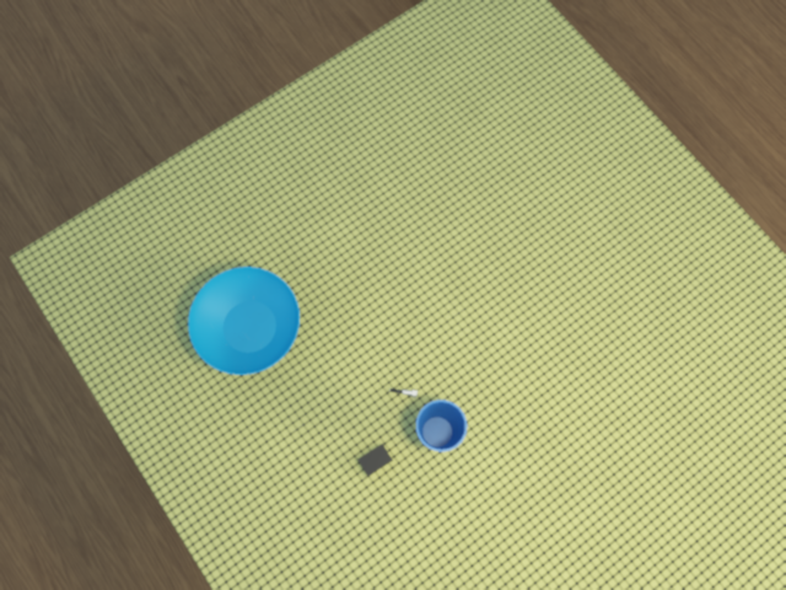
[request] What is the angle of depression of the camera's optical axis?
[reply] 74°
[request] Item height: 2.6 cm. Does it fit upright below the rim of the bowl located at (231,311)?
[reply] yes
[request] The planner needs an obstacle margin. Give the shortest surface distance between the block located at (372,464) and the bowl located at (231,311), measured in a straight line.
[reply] 19.7 cm
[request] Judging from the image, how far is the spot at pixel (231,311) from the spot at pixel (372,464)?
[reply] 34.5 cm
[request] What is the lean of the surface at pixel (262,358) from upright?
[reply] 48°
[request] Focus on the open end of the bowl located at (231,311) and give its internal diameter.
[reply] 17.5 cm
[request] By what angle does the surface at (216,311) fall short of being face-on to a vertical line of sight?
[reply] 39°
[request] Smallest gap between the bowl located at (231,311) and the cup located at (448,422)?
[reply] 23.2 cm
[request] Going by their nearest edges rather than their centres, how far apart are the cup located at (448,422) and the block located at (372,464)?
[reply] 5.6 cm
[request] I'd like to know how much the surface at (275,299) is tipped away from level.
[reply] 40°
